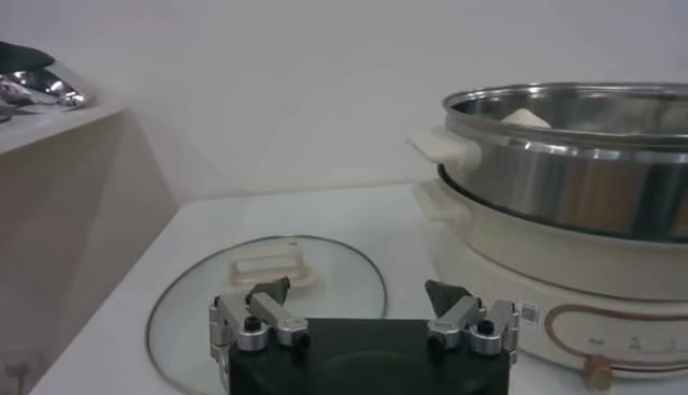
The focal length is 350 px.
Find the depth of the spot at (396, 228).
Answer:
568 mm.
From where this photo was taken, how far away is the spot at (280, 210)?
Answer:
645 mm.
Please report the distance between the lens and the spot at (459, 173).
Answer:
333 mm.
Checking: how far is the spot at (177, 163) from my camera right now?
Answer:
685 mm.
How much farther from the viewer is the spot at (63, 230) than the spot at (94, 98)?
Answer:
130 mm.
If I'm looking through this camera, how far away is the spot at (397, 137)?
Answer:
695 mm.
